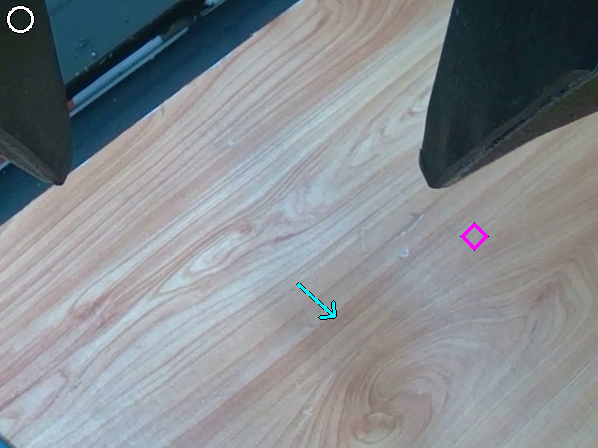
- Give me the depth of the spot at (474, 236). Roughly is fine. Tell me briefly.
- Its depth is about 10 inches.
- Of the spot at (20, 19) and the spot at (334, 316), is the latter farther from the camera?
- yes
